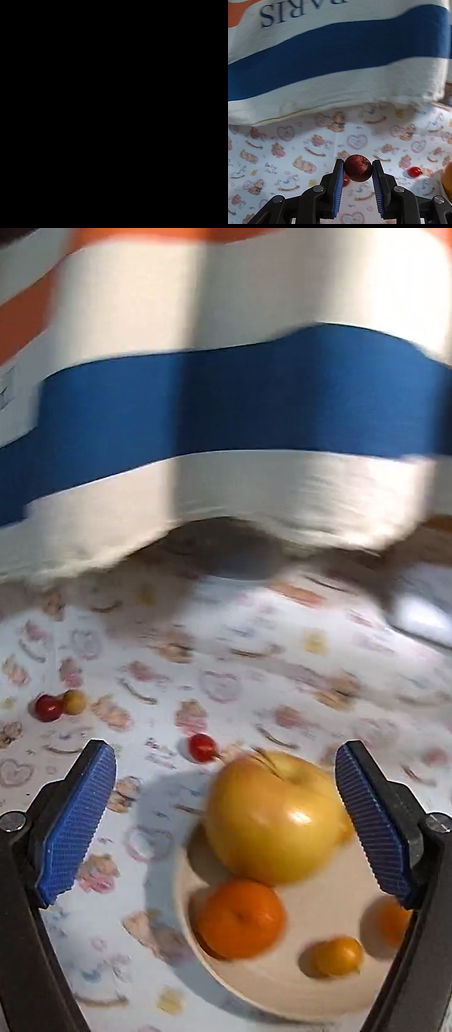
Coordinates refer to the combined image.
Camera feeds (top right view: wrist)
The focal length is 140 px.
Question: The dark red round fruit @ (357,168) and the striped cloth printed PARIS @ (335,46): which one is nearer to the camera?
A) the striped cloth printed PARIS
B) the dark red round fruit
Answer: B) the dark red round fruit

Question: What's the as-the-crow-flies distance from the striped cloth printed PARIS @ (335,46) to the dark red round fruit @ (357,168)?
A) 40 mm
B) 22 mm
C) 134 mm
D) 73 mm
Answer: C) 134 mm

Question: Does the dark red round fruit @ (357,168) measure less than 40 mm from side to side?
A) No
B) Yes
Answer: B) Yes

